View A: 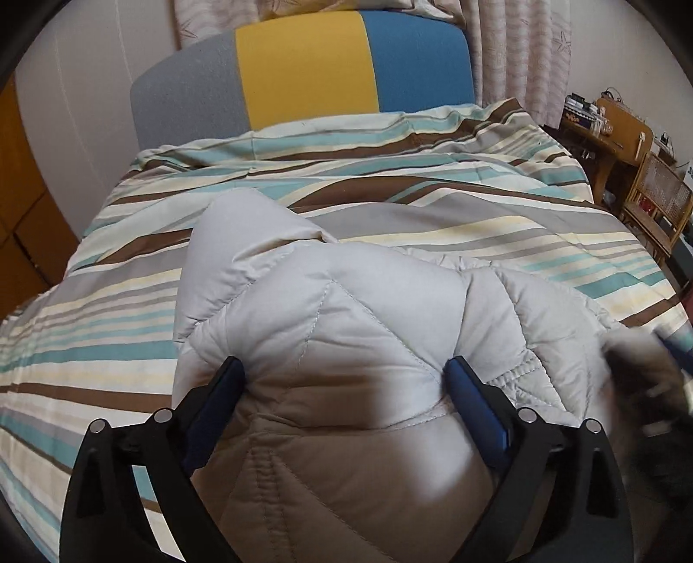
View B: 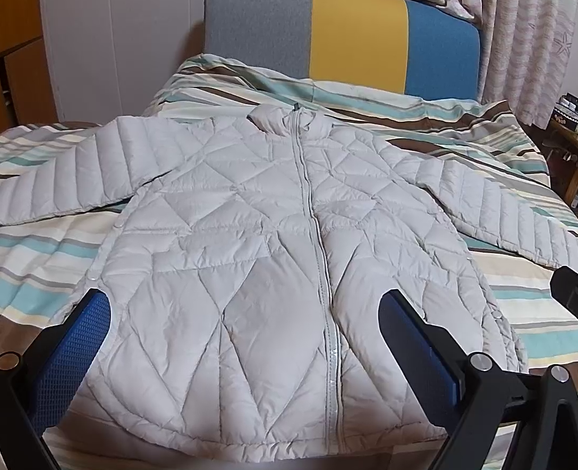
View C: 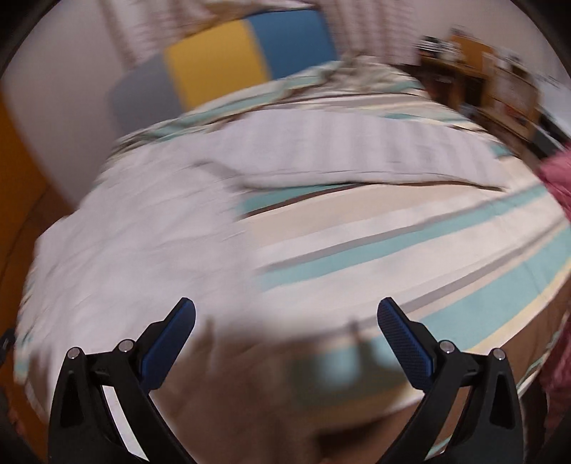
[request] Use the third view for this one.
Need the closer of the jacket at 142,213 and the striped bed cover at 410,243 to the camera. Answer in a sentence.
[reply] Of the jacket at 142,213 and the striped bed cover at 410,243, the camera is closer to the striped bed cover.
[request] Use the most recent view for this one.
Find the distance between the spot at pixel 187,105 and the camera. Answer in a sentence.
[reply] The depth of the spot at pixel 187,105 is 77.6 centimetres.
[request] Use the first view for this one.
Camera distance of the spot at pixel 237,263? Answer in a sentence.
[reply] In camera coordinates, the spot at pixel 237,263 has a depth of 11.0 centimetres.
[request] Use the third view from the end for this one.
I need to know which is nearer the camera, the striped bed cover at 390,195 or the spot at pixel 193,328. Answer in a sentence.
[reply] From the camera's viewpoint, the closer of the striped bed cover at 390,195 and the spot at pixel 193,328 is the spot at pixel 193,328.
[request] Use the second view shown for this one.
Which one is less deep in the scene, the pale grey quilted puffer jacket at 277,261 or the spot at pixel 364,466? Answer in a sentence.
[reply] The pale grey quilted puffer jacket at 277,261 and the spot at pixel 364,466 differ in depth, and the closer of them is the spot at pixel 364,466.
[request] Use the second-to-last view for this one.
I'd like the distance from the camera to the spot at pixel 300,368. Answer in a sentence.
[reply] The range from the camera to the spot at pixel 300,368 is 27.4 centimetres.
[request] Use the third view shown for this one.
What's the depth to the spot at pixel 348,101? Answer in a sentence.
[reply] The z-distance from the camera to the spot at pixel 348,101 is 38.8 centimetres.
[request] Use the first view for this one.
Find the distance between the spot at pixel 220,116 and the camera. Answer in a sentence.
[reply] The camera sees the spot at pixel 220,116 at a depth of 58.1 centimetres.
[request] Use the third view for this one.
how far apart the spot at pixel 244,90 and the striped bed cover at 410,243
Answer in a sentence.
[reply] Measured point to point, the spot at pixel 244,90 and the striped bed cover at 410,243 are 93.0 centimetres apart.
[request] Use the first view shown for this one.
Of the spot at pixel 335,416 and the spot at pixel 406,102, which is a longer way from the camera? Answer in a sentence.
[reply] Given the spot at pixel 335,416 and the spot at pixel 406,102, the farther one from the lens is the spot at pixel 406,102.
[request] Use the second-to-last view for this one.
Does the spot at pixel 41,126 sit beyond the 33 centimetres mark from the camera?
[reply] yep
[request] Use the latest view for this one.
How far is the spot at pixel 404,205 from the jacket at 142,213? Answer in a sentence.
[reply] distance from the spot at pixel 404,205 to the jacket at 142,213 is roughly 32.5 centimetres
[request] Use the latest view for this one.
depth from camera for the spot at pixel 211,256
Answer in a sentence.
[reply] The camera is separated from the spot at pixel 211,256 by 19.9 centimetres.
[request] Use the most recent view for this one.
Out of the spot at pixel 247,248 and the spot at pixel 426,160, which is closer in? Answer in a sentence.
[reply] The nearer to the camera, of the spot at pixel 247,248 and the spot at pixel 426,160, is the spot at pixel 247,248.
